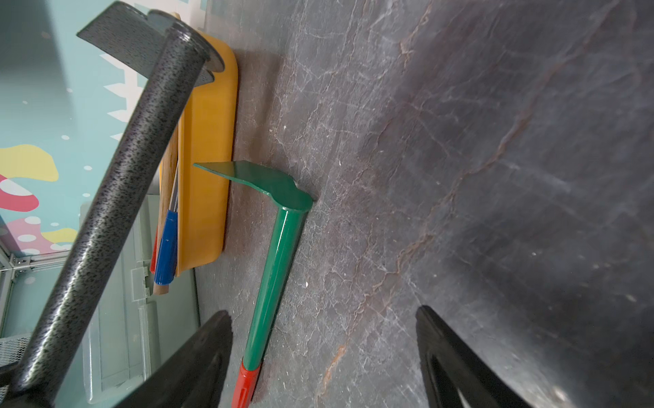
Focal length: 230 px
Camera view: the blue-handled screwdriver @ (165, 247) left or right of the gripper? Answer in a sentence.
Aligning the TCP with the blue-handled screwdriver @ (165, 247) requires a shift to the left.
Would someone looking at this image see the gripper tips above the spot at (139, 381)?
Yes.
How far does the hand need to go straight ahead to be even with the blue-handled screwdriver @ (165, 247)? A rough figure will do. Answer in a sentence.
Along where the gripper points, the separation between its tips and the blue-handled screwdriver @ (165, 247) is 21 centimeters.
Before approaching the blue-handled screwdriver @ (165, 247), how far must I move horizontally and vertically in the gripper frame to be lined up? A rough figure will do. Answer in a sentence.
To line the gripper up with the blue-handled screwdriver @ (165, 247) in its own frame, it should move 24 centimeters left and 13 centimeters down.
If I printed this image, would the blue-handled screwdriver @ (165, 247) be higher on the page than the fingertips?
Yes.
